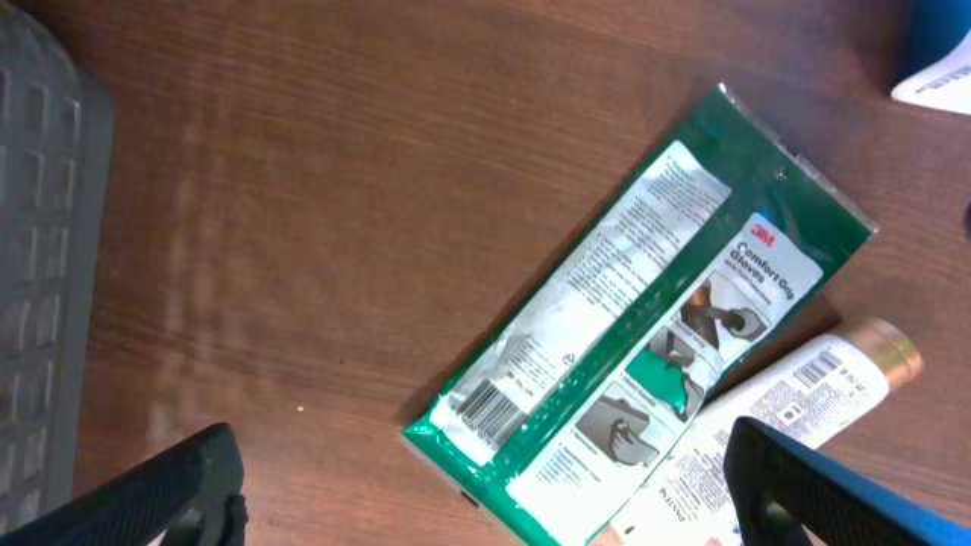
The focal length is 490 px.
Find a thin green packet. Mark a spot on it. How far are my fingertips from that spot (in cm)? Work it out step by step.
Where the fingertips would meet: pixel (482, 447), depth ≈ 9.5 cm
Thin green packet: pixel (725, 232), depth ≈ 31.9 cm
Forward = object depth - fingertip depth = 31.9 - 9.5 = 22.4 cm
Right of the fingertips ≈ 15.6 cm
Down from the fingertips ≈ -6.0 cm
Straight-line distance = √(forward² + right² + down²) = √(22.4² + 15.6² + (-6.0)²) = 27.9 cm
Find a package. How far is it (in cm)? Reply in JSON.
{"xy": [827, 384], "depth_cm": 30.2}
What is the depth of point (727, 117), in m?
0.32
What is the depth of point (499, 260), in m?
0.33
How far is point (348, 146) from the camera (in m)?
0.32
